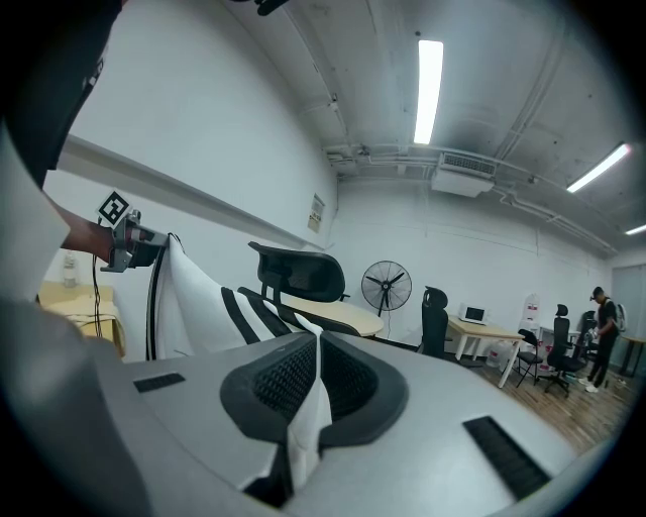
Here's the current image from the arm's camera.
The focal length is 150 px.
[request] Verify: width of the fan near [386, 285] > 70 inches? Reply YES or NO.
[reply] NO
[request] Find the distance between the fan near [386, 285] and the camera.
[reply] Along the camera's viewing axis, the fan near [386, 285] is 89.5 inches out.
